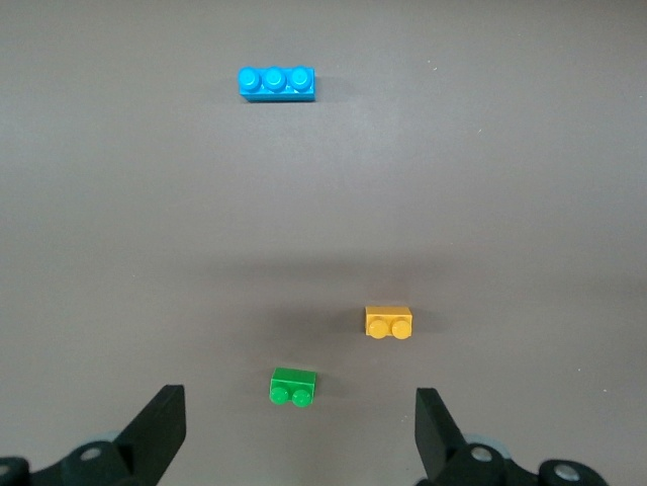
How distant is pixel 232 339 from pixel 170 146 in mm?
293

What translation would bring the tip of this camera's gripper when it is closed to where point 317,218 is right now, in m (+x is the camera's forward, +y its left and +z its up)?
(0.391, 0.002, 0.103)

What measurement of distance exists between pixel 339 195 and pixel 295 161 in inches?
3.01

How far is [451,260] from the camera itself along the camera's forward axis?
1.836 ft

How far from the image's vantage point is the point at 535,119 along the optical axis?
1.713 feet

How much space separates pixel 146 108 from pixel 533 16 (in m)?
0.527

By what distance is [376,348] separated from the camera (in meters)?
0.587

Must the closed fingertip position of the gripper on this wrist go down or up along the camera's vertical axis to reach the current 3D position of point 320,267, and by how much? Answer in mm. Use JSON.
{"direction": "up", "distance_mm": 33}

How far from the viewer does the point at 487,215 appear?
54.7cm

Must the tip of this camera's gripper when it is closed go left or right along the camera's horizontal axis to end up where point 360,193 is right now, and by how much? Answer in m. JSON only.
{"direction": "right", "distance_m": 0.057}

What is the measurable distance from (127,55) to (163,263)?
0.946 ft

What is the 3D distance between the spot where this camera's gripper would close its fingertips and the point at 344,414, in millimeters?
487

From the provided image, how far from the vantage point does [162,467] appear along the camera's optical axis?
0.430ft

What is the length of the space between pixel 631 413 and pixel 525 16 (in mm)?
597

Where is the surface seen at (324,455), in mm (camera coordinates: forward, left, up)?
(622, 4, -331)

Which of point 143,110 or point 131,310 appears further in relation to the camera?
point 131,310

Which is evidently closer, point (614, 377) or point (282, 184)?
point (282, 184)

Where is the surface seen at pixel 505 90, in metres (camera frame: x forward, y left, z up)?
(0.517, -0.238, 0.208)

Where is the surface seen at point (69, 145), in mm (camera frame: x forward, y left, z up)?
(547, 362, 144)

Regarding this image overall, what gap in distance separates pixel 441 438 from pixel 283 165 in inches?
18.33

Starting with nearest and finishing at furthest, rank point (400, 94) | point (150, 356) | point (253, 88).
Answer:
point (253, 88) → point (400, 94) → point (150, 356)

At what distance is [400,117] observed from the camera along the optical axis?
1.730 feet

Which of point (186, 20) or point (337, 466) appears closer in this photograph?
point (186, 20)

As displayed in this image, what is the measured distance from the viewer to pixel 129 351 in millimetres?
600

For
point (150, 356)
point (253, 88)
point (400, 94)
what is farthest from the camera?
point (150, 356)

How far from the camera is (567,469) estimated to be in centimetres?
10.0

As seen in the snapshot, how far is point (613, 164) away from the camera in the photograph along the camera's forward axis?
0.529 metres
